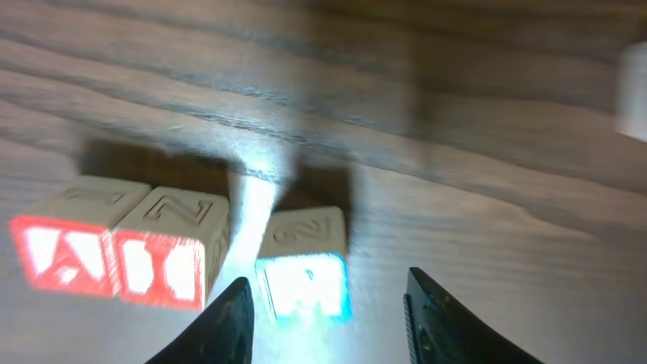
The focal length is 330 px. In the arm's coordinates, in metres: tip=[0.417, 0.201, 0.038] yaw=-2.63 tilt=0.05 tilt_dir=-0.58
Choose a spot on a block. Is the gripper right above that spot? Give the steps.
Block: at (62, 236)
Spot straight below the gripper: (320, 273)
Gap right in the picture ≈ -0.081 m
Gap up in the picture ≈ 0.012 m
Picture right, in the arm's axes = (cos(yaw), sin(yaw)) = (cos(-2.63), sin(-2.63)) = (-0.872, -0.490)
Picture up, in the arm's axes = (-sin(yaw), cos(yaw)) = (0.490, -0.872)
Move = gap right × picture right + gap up × picture up = -0.081 × (-0.872, -0.490) + 0.012 × (0.490, -0.872) = (0.077, 0.029) m
Goal = tip + move = (0.417, 0.201) + (0.077, 0.029) = (0.494, 0.230) m
Distance to move = √(0.077² + 0.029²) = 0.082 m
Lined up (within 0.02 m)? 0.082 ≥ 0.02, so no
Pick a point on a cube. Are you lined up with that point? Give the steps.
Cube: at (301, 274)
Spot straight below the gripper: (320, 273)
Gap right in the picture ≈ -0.006 m
Gap up in the picture ≈ 0.000 m
Picture right, in the arm's axes = (cos(yaw), sin(yaw)) = (cos(-2.63), sin(-2.63)) = (-0.872, -0.490)
Picture up, in the arm's axes = (-sin(yaw), cos(yaw)) = (0.490, -0.872)
Move = gap right × picture right + gap up × picture up = -0.006 × (-0.872, -0.490) + 0.000 × (0.490, -0.872) = (0.005, 0.003) m
Goal = tip + move = (0.417, 0.201) + (0.005, 0.003) = (0.422, 0.204) m
Distance to move = √(0.005² + 0.003²) = 0.006 m
Lined up (within 0.02 m)? 0.006 < 0.02, so yes
